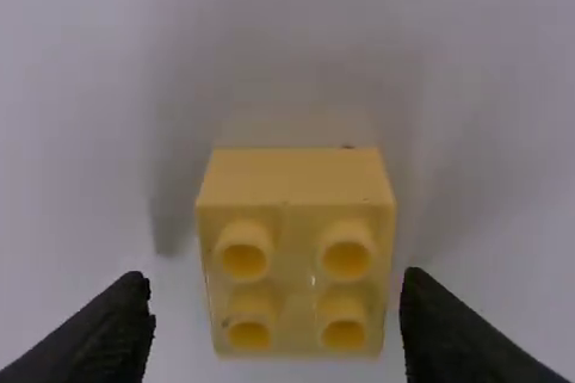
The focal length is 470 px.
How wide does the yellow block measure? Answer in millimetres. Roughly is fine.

roughly 31 millimetres

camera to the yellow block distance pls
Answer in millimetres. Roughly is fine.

roughly 75 millimetres

